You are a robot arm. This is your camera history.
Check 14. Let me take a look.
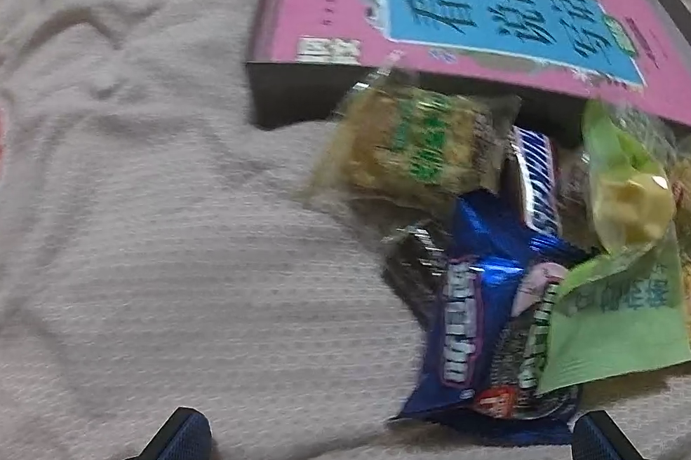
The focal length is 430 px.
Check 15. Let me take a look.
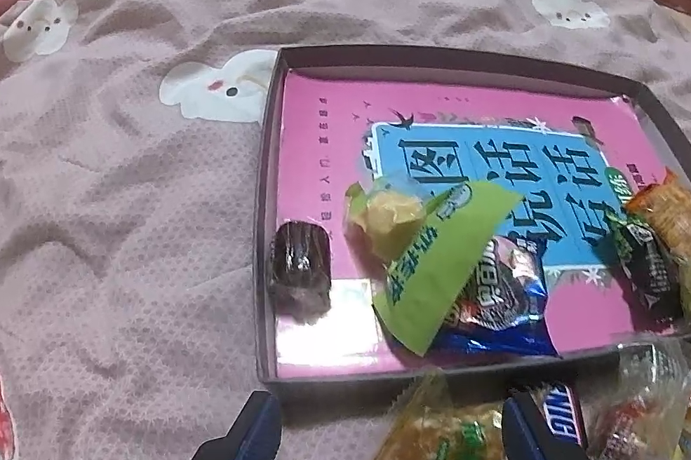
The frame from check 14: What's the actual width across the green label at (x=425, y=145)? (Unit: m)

0.019

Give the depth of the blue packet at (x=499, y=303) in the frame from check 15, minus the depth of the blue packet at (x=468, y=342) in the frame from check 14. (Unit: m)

0.064

